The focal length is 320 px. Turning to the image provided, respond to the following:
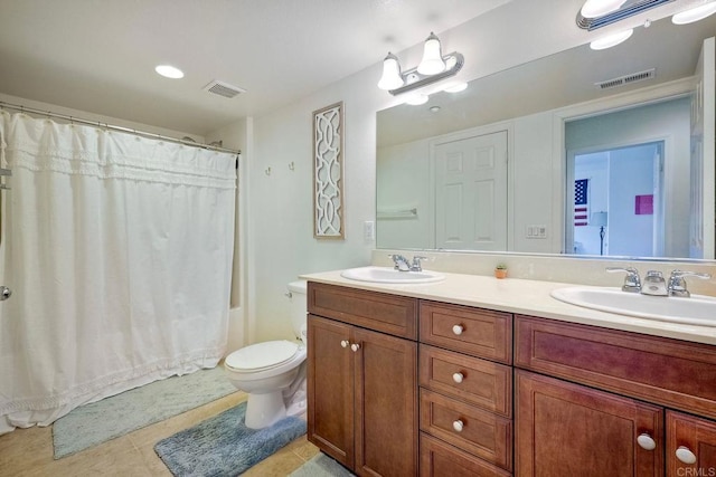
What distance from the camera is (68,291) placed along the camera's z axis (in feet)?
6.53

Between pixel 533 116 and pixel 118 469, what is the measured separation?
8.33ft

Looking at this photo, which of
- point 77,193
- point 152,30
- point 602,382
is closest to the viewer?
point 602,382

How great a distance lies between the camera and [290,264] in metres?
2.49

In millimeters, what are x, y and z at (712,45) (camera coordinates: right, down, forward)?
(1214, -664, 1083)

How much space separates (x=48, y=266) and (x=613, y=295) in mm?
2894

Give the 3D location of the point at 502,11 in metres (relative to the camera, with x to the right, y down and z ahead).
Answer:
(0.66, -1.04, 1.44)

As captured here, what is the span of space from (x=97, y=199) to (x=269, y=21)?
163cm

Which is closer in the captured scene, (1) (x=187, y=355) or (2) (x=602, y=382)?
(2) (x=602, y=382)

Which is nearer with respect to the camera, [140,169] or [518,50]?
[518,50]

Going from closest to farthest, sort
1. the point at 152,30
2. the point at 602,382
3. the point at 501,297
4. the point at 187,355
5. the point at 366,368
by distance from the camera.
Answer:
the point at 602,382 → the point at 501,297 → the point at 366,368 → the point at 152,30 → the point at 187,355

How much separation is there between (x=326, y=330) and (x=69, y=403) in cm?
184

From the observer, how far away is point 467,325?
1.03 meters

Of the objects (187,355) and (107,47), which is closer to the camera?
(107,47)

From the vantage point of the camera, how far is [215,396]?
2162mm

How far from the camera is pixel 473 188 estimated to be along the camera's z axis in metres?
1.61

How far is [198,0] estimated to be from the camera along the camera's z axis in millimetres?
1380

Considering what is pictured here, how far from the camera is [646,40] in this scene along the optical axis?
1.18m

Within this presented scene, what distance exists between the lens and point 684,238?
3.70 ft

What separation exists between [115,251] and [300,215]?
1295 mm

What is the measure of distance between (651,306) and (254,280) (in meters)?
2.61

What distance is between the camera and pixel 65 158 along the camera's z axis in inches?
77.5

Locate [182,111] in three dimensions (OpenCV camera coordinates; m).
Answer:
(-1.44, -1.05, 2.59)
